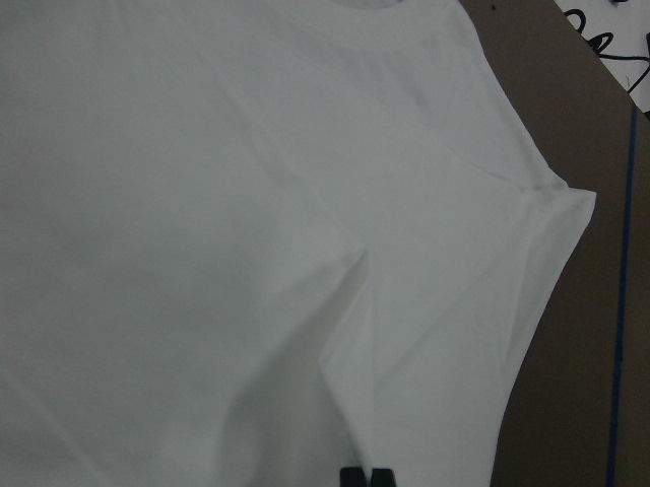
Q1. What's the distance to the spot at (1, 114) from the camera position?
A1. 15.6 centimetres.

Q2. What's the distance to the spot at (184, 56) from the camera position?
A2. 19.9 centimetres.

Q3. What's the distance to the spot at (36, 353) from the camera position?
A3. 14.8 centimetres.

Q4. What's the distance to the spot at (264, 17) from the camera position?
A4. 22.8 centimetres.

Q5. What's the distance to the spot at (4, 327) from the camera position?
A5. 14.5 centimetres.

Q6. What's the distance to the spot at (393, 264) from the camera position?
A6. 24.5 centimetres.

